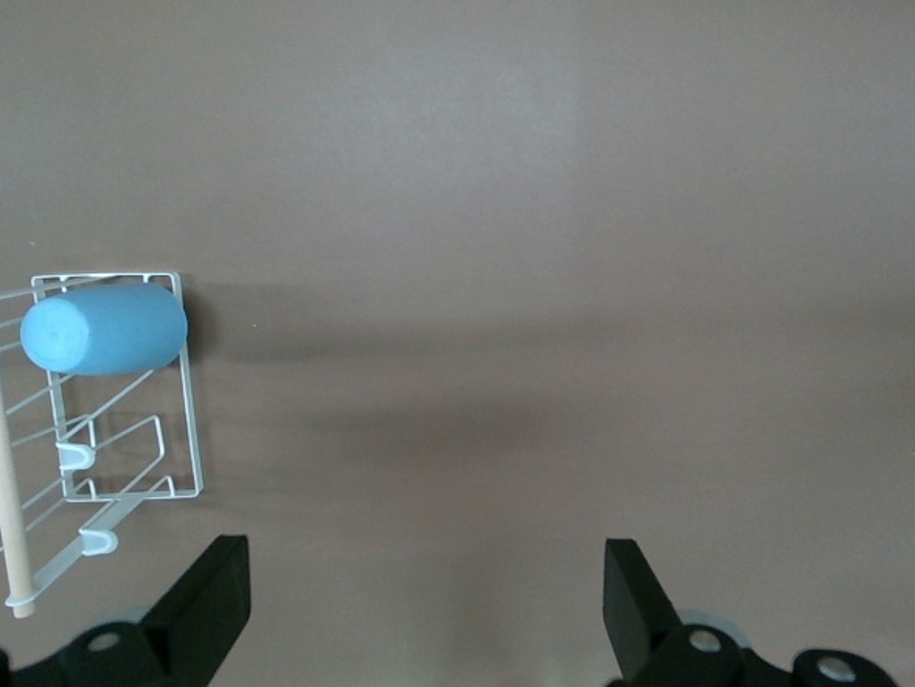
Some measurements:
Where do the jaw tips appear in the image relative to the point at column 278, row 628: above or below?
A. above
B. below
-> A
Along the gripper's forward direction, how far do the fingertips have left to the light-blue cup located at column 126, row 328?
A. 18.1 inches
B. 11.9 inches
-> B
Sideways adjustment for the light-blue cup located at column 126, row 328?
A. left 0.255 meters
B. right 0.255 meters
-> A
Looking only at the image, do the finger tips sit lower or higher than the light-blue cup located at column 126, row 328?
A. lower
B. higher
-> A
